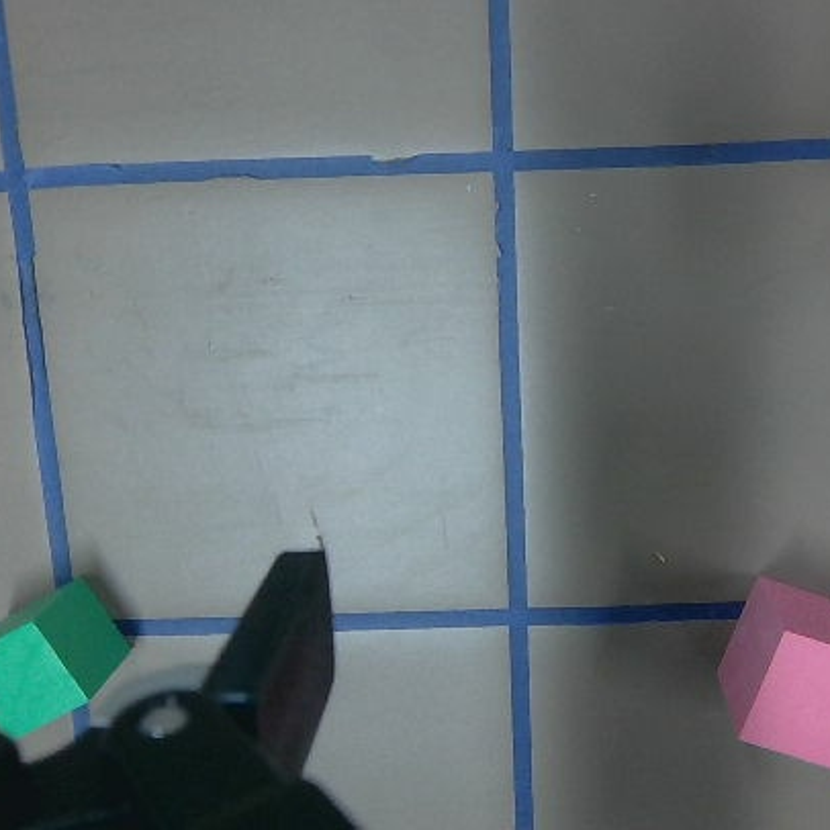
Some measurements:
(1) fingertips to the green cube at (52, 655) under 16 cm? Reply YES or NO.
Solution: NO
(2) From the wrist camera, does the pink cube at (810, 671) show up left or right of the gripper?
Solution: Right
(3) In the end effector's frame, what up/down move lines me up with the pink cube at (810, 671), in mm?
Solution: 169 mm down
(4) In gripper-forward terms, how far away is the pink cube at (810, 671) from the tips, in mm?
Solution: Roughly 251 mm
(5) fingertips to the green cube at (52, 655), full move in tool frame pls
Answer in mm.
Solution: 251 mm to the left, 169 mm down, 255 mm forward
